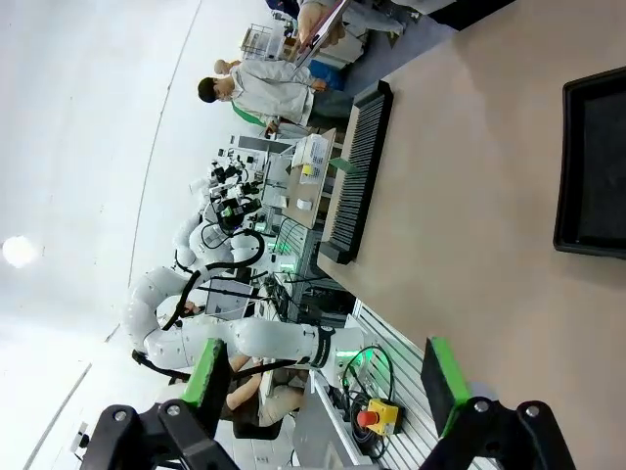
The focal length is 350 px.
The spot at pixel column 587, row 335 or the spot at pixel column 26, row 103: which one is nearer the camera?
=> Pretty sure it's the spot at pixel column 587, row 335.
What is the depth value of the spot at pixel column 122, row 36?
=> Around 14.0 ft.
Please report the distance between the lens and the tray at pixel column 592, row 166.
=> 0.9 ft or so.
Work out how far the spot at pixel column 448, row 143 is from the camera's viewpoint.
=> 1.9 ft.
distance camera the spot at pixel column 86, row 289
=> Around 16.2 ft.
